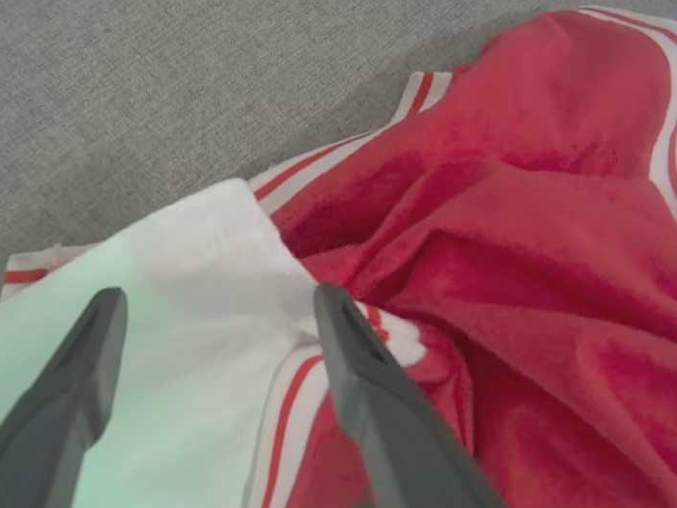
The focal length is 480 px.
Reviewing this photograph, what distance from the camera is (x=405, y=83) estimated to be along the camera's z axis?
19.8cm

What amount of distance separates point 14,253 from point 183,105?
2.82 inches

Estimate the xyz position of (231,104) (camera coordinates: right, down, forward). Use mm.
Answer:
(-37, -52, 159)

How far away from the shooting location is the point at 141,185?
0.140m

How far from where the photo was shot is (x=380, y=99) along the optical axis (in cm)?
19.0

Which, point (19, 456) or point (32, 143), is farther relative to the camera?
point (32, 143)

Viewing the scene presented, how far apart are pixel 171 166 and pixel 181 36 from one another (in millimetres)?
49

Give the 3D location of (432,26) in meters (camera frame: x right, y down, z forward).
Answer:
(0.040, -0.098, 0.210)

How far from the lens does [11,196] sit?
0.395 feet

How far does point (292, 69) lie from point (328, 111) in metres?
0.021

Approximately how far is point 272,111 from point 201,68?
0.030 m

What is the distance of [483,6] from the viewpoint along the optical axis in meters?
0.227

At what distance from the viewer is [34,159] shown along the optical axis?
0.410 ft

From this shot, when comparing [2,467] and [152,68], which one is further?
[152,68]

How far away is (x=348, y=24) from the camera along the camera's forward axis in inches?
7.41

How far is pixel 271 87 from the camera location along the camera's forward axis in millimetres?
168

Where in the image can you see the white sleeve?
[183,466]
